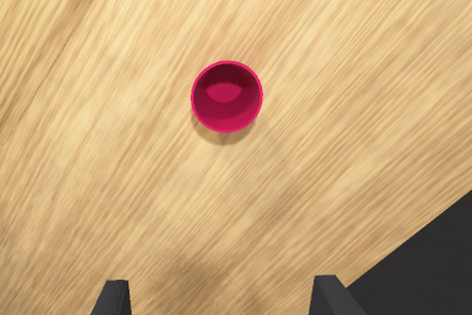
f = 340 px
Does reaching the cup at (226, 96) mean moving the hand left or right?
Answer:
Right
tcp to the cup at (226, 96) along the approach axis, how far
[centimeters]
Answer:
34.8 centimeters
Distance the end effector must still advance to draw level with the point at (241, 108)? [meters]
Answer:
0.310 meters
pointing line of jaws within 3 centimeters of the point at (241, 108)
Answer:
Nope
